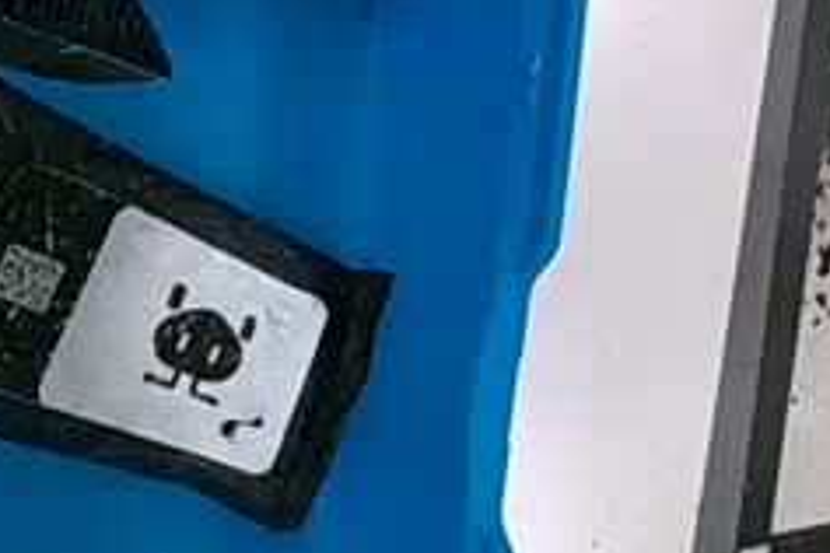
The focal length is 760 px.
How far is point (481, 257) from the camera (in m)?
0.215
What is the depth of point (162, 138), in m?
0.224
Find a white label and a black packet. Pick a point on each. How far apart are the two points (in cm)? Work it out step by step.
White label: pixel (183, 362), depth ≈ 20.3 cm
Black packet: pixel (64, 309), depth ≈ 18.5 cm
Offset in the image plane ≈ 2.7 cm
Depth offset = 20.3 − 18.5 = 1.8 cm
Distance = √(offset in the image plane² + depth offset²) = √(2.7² + 1.8²) = 3.2 cm
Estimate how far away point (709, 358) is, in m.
0.366
